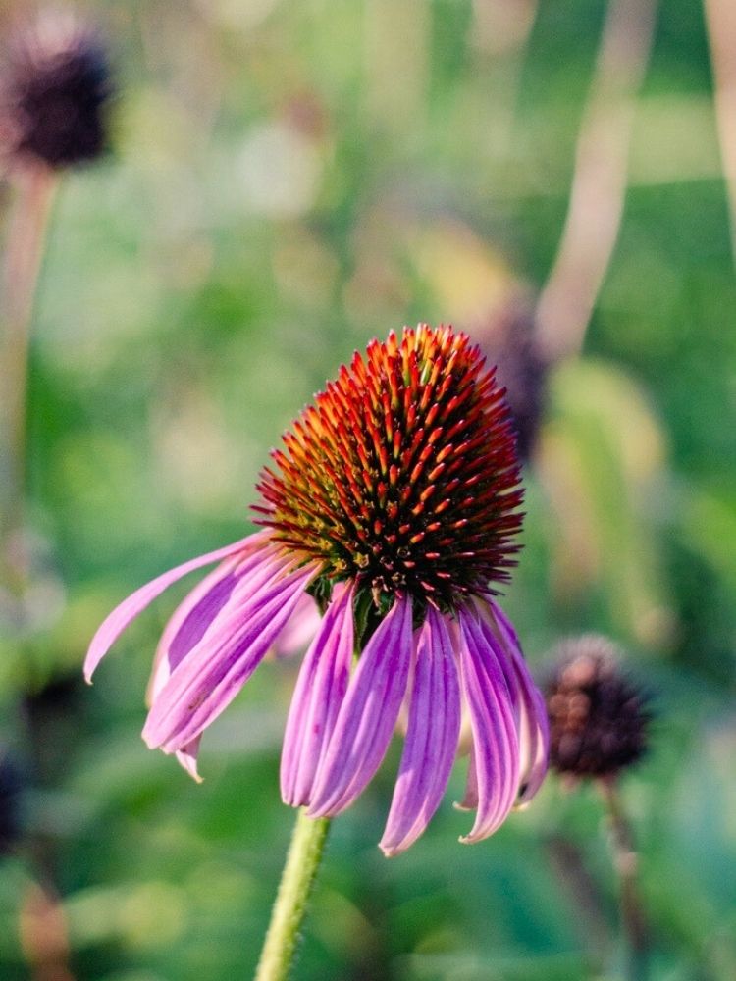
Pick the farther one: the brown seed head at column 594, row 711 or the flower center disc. the brown seed head
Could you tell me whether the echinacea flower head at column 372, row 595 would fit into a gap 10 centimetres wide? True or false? true
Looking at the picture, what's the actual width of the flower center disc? around 3.1 centimetres
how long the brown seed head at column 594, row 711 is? around 2.0 centimetres
